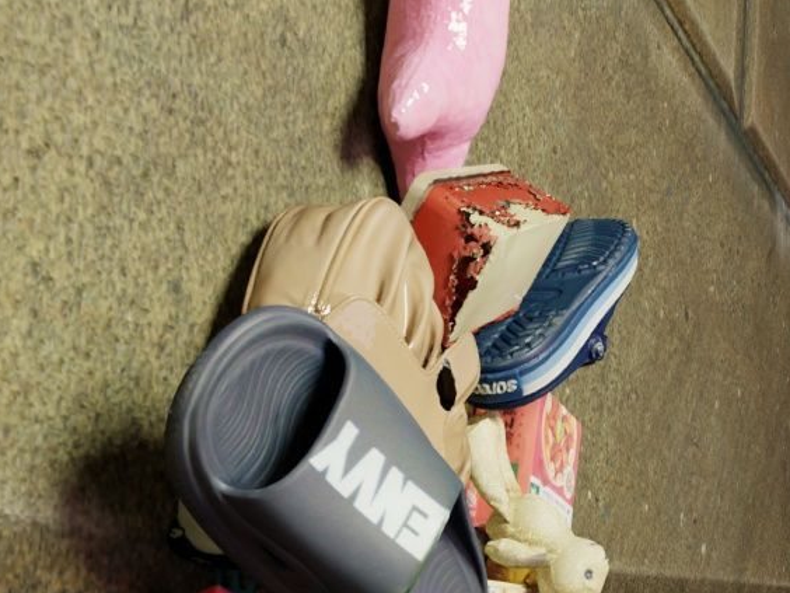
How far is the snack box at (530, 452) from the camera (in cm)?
99.9
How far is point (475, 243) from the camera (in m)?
0.776
